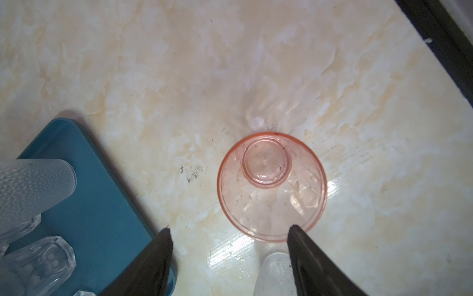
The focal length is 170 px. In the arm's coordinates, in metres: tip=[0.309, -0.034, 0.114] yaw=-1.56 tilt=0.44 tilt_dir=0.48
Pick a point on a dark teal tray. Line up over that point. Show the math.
Dark teal tray: at (97, 205)
Going straight down, the gripper lands at: (246, 179)
Gap right in the picture: about -0.205 m
Gap up in the picture: about -0.045 m
Picture right, in the arm's axes = (cos(yaw), sin(yaw)) = (cos(-1.56), sin(-1.56)) = (0.011, -1.000)
Picture up, in the arm's axes = (-sin(yaw), cos(yaw)) = (1.000, 0.011)
Move = gap right * picture right + gap up * picture up = -0.205 * (0.011, -1.000) + (-0.045) * (1.000, 0.011) = (-0.047, 0.205) m
New position = tip + move = (0.309, -0.034) + (-0.047, 0.205) = (0.262, 0.171) m
Distance to move = sqrt((-0.047)^2 + 0.205^2) = 0.210 m
Lined up already (within 0.02 m)? 0.210 >= 0.02, so no
